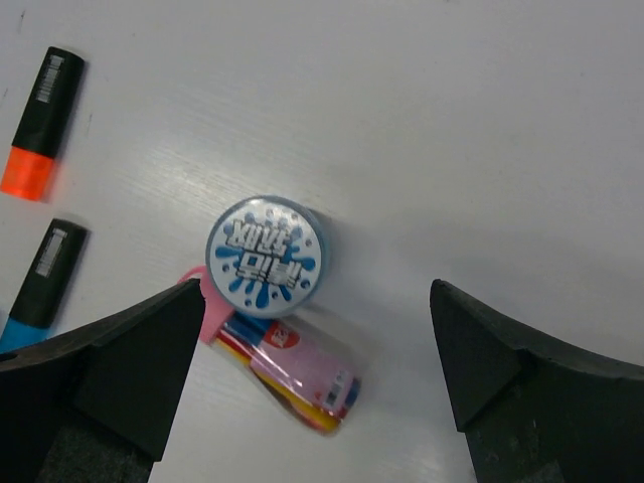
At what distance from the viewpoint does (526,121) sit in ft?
0.87

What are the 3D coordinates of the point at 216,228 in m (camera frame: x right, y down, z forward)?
(-0.059, -0.005, 0.204)

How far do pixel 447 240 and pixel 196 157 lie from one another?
0.18 metres

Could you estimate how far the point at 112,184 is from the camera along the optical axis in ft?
0.90

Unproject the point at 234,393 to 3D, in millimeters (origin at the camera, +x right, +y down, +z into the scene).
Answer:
(-67, 108, 274)

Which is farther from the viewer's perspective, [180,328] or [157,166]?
[157,166]

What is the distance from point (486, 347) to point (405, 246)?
0.18 meters

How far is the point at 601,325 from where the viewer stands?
0.27 m

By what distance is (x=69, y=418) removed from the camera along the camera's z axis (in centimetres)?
7.4

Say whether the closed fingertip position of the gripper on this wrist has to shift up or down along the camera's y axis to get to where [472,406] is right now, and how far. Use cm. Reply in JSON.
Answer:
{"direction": "down", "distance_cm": 2.5}

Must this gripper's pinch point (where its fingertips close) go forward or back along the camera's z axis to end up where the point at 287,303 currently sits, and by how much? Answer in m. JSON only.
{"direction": "forward", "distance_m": 0.054}

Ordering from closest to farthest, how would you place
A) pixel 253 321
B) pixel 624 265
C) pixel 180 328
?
pixel 180 328 → pixel 253 321 → pixel 624 265

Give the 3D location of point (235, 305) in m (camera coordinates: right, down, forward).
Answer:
(-0.049, 0.034, 0.203)

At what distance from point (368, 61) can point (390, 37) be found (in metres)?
0.02

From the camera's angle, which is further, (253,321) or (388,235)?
(388,235)

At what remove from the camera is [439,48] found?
267mm

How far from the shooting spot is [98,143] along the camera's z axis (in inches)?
10.79

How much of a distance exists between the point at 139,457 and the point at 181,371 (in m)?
0.03

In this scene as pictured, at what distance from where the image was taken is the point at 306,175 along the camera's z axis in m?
0.27

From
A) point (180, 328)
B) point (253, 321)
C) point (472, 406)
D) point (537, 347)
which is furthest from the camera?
point (253, 321)

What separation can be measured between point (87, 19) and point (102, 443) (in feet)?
0.98

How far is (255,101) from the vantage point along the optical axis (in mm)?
271

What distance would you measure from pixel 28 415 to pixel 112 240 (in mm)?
236

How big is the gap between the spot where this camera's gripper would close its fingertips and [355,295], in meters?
0.12

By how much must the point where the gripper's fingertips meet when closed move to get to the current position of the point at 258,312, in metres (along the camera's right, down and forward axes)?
(-0.032, 0.019, 0.054)

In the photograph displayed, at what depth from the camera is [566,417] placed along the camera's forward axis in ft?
0.21

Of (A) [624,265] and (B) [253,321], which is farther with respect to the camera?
(A) [624,265]
